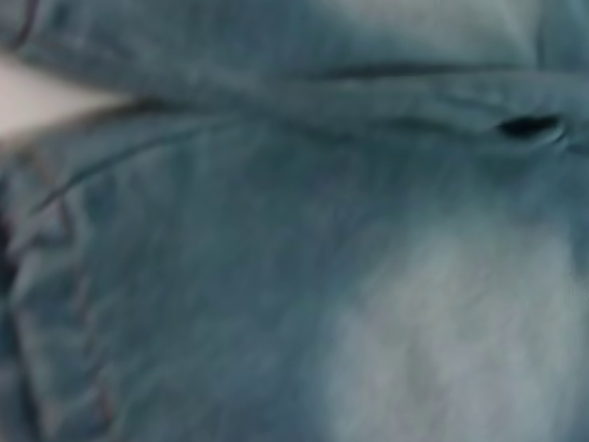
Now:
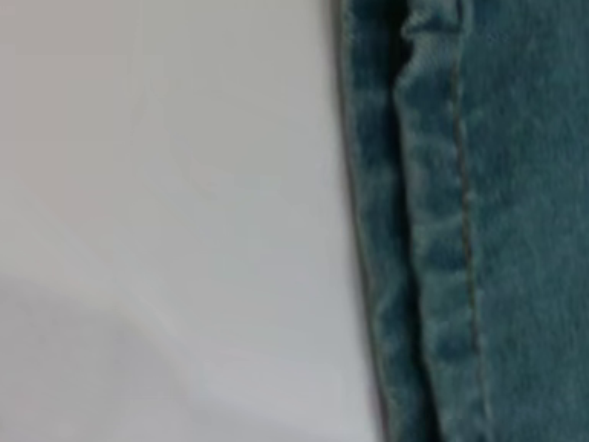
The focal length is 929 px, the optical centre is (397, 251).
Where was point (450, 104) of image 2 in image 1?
[73, 300]
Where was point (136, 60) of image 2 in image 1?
out of view
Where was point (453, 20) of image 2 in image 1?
[61, 233]
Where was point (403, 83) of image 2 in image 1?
[16, 294]
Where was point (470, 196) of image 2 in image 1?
[105, 371]
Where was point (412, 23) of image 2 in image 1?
[14, 247]
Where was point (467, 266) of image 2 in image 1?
[107, 433]
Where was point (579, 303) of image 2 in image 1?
[237, 437]
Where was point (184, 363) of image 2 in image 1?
out of view
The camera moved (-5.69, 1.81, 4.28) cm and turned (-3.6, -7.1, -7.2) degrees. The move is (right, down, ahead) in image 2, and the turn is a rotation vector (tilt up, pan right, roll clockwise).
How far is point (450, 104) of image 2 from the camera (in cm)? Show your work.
Match in image 1: (73, 300)
Lens distortion: small
With the camera's turn undone = (73, 300) rotated by (3.6, 7.1, 7.2) degrees = (197, 208)
Parallax in x = 197 - 450 = -253 px
Pixels from centre = 197 - 397 = -200 px
Depth = (focal length * move right - pixels from centre * move ahead) / parallax = (929 * (-5.69) - (-200) * 4.28) / (-253) = (-5286.01 - (-856)) / (-253) = -4430.01 / (-253) = 17.5 cm
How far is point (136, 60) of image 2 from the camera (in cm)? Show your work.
Match in image 1: out of view, so can't triangulate
Depth by eye ~ 14.3 cm
